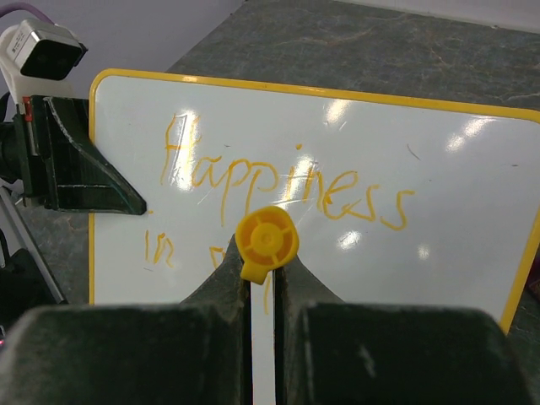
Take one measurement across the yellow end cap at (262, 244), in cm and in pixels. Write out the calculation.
Actual size ≈ 1.5 cm
Edge pixels: (238, 248), (297, 240)
Size in the image = √((297 − 238)² + (248 − 240)²) = 60 px
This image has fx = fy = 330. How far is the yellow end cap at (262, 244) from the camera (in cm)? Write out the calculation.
Distance = focal length × actual size / size in the image = 330 × 1.5 / 60 = 8.2 cm
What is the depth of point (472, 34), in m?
0.485
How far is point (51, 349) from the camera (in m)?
0.032
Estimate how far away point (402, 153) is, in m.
0.224
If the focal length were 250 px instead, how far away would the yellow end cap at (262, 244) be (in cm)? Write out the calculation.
Distance = focal length × actual size / size in the image = 250 × 1.5 / 60 = 6.2 cm
